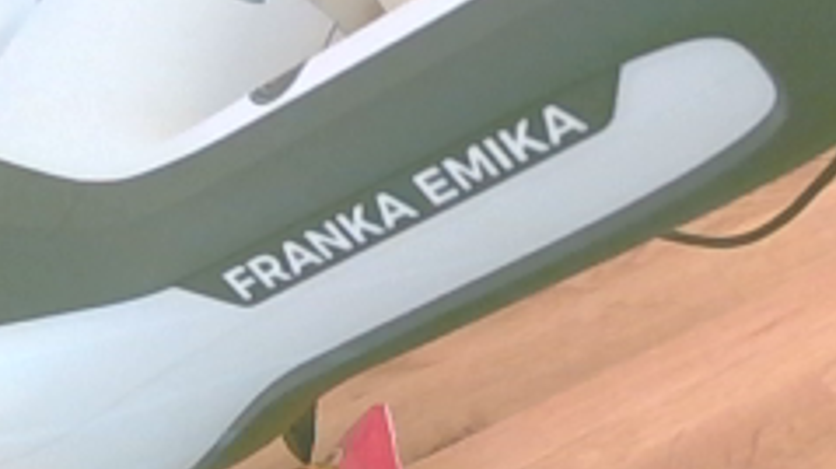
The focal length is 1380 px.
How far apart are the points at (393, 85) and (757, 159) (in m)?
0.065
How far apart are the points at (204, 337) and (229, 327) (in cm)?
0.6
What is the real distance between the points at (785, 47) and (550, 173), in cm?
4.9
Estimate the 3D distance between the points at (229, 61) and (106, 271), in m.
0.067
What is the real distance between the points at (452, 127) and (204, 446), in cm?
10.8
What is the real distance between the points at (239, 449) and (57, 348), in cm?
4.8
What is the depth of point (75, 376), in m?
0.280
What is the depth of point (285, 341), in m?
0.279
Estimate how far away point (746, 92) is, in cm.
23.7
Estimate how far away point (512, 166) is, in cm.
24.7
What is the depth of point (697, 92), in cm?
23.7
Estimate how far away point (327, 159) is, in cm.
24.9
